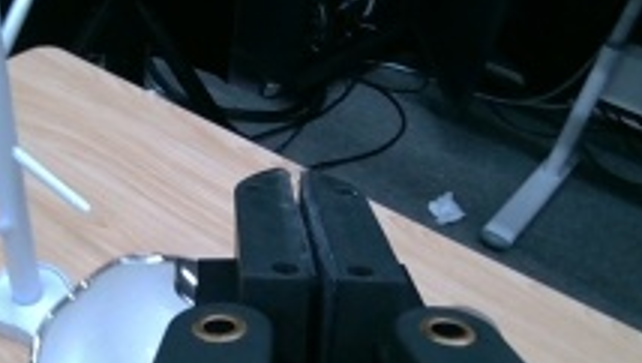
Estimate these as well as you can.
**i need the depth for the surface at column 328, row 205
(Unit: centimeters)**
10.1 cm

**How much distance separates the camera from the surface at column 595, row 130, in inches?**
79.8 in

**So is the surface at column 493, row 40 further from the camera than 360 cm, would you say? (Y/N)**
N

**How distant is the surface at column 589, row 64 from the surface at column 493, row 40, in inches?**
18.6 in

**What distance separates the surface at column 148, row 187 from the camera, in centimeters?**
54.8 cm

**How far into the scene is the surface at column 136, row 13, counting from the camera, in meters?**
1.548 m

